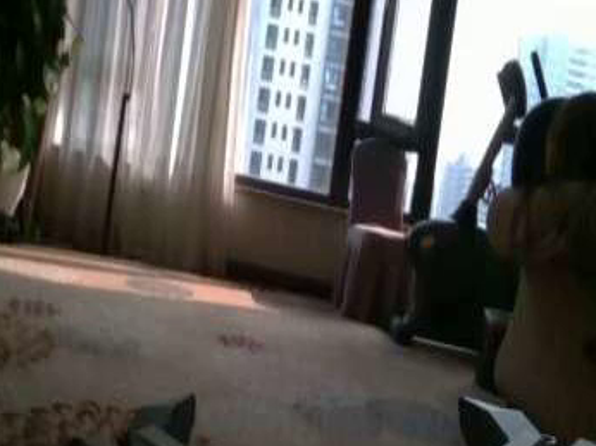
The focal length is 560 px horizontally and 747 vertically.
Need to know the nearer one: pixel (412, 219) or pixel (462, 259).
pixel (462, 259)

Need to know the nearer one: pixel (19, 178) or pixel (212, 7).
pixel (19, 178)

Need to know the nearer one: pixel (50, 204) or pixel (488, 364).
pixel (488, 364)

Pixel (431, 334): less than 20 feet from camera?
Yes.

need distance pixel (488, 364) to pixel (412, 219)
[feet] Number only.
5.6

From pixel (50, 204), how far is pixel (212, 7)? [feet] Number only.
4.8

